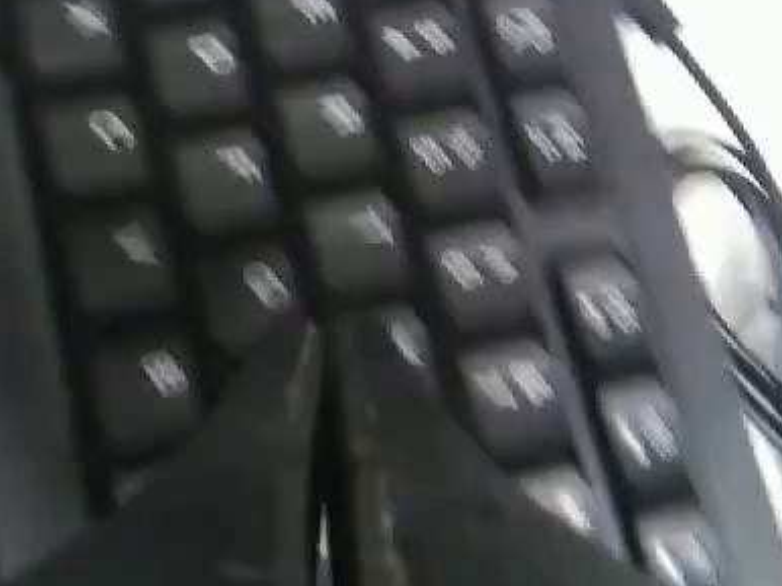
Q: What's the left-right and up-down distance between where the gripper is pointing and the keyboard located at x=197, y=29? Roughly is fine.
A: Left: 2 cm, up: 4 cm.
Q: How much farther forward along the gripper's axis is the keyboard located at x=197, y=29 than the fingertips? Roughly is fine.
A: About 6 cm.
